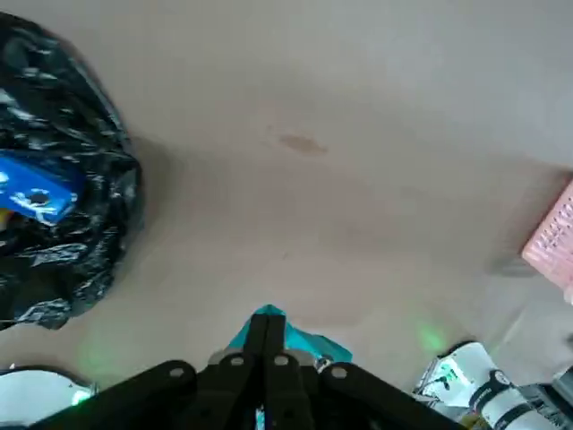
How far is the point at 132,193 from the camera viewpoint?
405 mm

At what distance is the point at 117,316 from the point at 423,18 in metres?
0.650

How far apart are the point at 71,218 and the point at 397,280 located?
2.023ft

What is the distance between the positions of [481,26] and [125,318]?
2.370 ft

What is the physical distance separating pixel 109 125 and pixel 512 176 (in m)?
0.726

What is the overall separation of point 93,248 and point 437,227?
0.614 metres

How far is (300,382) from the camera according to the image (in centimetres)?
9.6

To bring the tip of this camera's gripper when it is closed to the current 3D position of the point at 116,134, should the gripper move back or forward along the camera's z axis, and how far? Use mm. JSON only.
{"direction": "forward", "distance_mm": 249}

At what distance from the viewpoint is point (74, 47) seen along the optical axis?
0.373 m

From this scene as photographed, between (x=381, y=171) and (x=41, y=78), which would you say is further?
(x=381, y=171)

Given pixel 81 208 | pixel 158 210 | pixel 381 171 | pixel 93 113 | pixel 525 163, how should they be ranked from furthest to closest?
1. pixel 525 163
2. pixel 381 171
3. pixel 158 210
4. pixel 81 208
5. pixel 93 113

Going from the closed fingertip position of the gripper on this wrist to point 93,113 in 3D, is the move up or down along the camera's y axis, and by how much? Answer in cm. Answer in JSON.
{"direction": "up", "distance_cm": 16.7}

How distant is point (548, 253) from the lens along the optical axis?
2.581ft

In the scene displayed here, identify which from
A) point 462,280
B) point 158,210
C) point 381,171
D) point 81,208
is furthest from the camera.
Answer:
point 462,280

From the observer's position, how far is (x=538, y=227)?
81.1 centimetres

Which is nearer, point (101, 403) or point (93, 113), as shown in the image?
point (101, 403)

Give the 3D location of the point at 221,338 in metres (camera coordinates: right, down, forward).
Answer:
(-0.129, 0.230, 0.675)

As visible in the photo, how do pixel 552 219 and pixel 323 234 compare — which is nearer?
pixel 323 234

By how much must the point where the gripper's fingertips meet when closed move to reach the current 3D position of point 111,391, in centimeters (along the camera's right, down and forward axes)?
(-4.0, -0.4, -6.2)

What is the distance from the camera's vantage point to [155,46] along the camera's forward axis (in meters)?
0.397

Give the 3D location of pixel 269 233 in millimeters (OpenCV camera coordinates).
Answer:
(-32, 22, 581)

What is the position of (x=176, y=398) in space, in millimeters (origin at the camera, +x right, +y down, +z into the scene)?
(-32, 51, 99)

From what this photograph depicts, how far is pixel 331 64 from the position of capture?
0.470m

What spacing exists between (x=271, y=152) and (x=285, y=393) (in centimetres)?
44.7

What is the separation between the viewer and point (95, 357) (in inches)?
23.81

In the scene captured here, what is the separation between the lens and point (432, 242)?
0.723 meters

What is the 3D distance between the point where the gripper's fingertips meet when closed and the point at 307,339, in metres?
0.027
